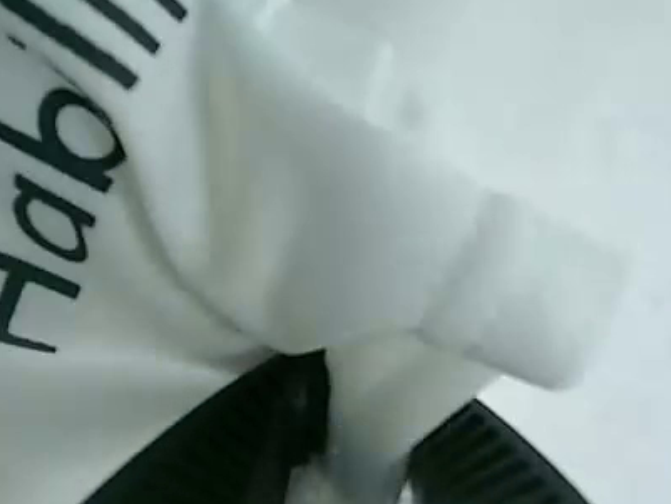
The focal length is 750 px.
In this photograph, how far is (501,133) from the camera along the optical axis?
141 mm

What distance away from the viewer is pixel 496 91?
138mm

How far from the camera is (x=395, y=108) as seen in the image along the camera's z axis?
0.450 ft

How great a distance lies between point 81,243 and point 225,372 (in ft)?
0.11

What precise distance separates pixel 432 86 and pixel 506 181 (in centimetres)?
2.3

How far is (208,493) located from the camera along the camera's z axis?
95 mm

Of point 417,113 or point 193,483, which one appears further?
point 417,113

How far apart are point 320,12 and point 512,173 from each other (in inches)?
1.83

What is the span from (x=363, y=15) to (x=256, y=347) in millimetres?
63

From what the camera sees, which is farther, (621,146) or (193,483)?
(621,146)

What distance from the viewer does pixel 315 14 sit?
134 mm

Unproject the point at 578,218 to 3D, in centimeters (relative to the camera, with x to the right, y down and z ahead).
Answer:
(4.8, -0.7, 14.5)

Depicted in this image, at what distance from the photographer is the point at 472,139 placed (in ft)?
0.46

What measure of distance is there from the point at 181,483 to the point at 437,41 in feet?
0.28

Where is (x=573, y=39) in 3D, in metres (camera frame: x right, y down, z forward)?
(0.043, -0.038, 0.134)

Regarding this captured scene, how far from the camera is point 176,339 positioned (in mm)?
140

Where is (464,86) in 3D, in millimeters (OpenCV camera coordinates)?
(24, -30, 138)

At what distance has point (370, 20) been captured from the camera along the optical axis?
5.31 inches

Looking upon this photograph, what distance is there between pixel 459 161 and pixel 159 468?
0.08 m

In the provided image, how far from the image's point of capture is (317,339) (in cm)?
13.3
